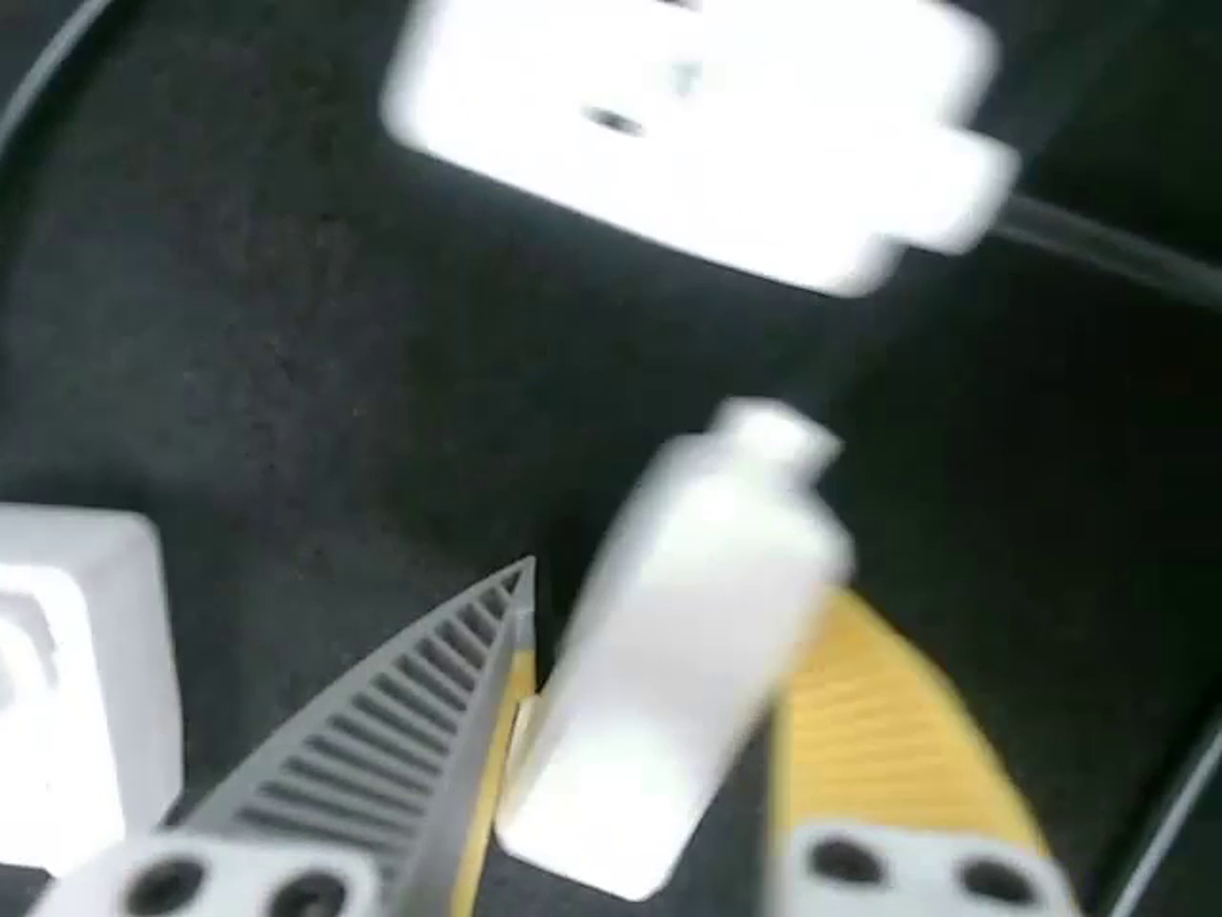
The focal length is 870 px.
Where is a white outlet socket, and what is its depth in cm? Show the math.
Location: (707, 125)
Edges: (411, 148), (1009, 148)
Size in pixels = 1009 − 411 = 598 px
Actual size ≈ 7.0 cm
Depth = focal length × actual size ÷ size in pixels = 870 × 7.0 ÷ 598 = 10.2 cm
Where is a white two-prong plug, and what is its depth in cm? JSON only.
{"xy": [669, 709], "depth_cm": 9.9}
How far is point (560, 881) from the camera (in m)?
0.138
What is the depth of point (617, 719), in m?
0.100
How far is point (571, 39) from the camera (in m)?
0.096
